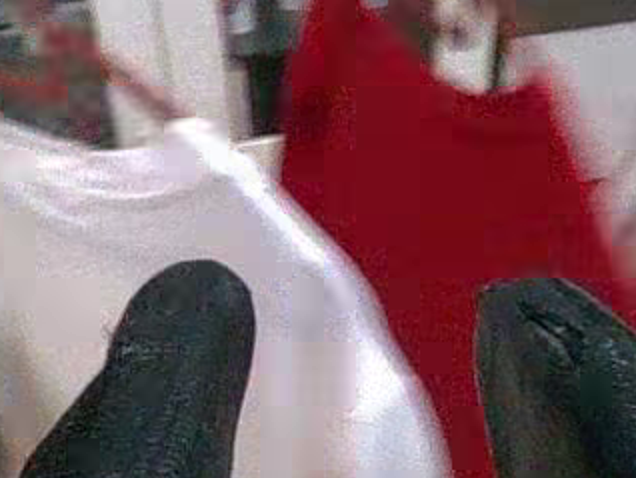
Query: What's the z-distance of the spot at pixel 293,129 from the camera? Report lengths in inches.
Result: 21.3 inches
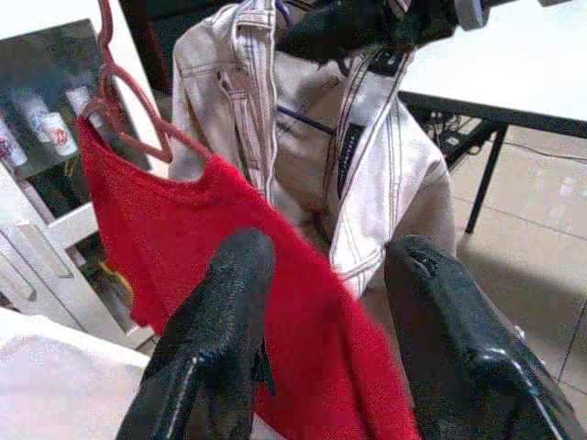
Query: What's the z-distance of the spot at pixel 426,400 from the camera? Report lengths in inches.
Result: 2.8 inches
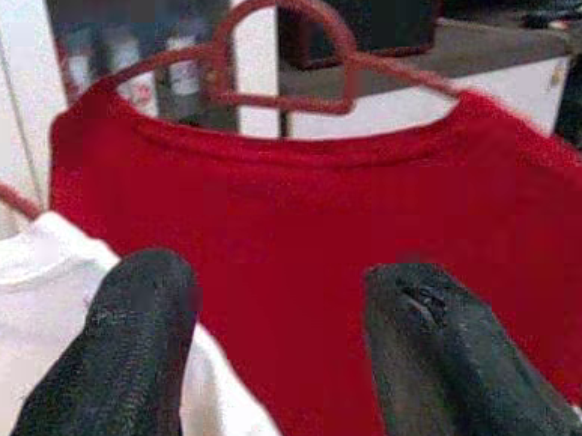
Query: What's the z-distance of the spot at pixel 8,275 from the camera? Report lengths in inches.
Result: 10.1 inches
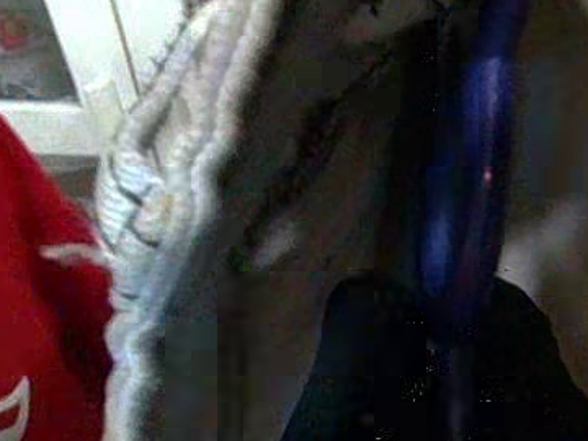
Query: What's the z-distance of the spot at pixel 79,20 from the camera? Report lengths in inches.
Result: 24.2 inches
